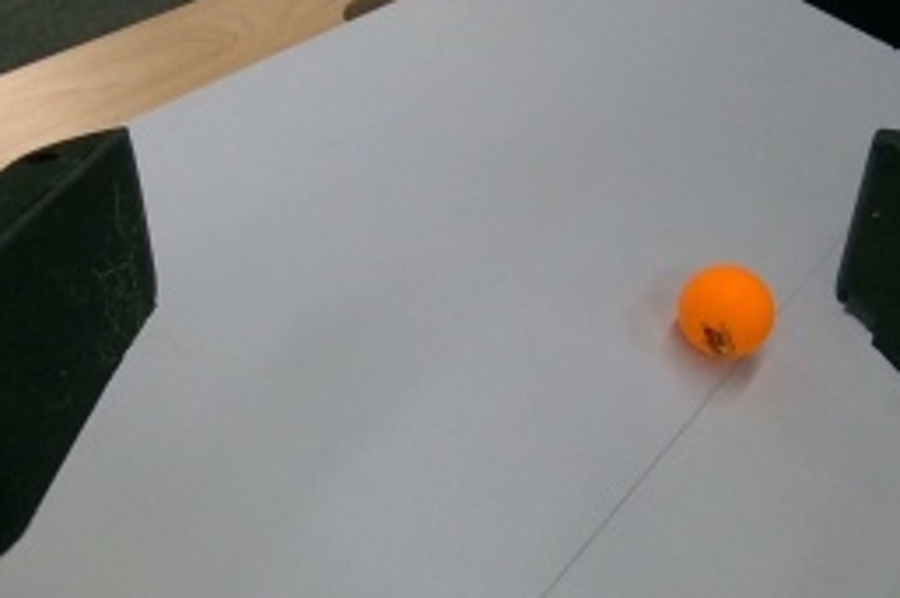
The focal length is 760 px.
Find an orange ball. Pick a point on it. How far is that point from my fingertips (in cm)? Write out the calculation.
Where the fingertips would meet: at (481, 194), depth ≈ 10.8 cm
Orange ball: at (730, 309), depth ≈ 31.6 cm
Forward = object depth - fingertip depth = 31.6 - 10.8 = 20.8 cm
Right of the fingertips ≈ 11.3 cm
Down from the fingertips ≈ 3.9 cm
Total distance = √(forward² + right² + down²) = √(20.8² + 11.3² + 3.9²) = 24.0 cm
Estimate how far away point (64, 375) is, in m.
0.076
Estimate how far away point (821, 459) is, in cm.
31.3
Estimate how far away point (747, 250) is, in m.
0.389
